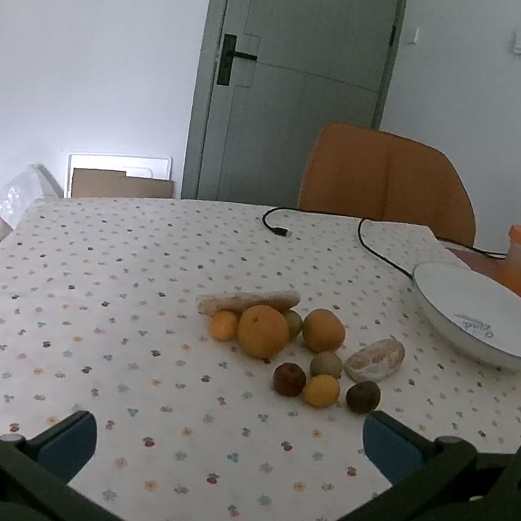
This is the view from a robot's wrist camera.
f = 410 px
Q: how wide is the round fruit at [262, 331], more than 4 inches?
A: no
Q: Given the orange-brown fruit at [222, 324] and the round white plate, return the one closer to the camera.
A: the orange-brown fruit
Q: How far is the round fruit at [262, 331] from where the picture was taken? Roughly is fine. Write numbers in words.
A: twelve inches
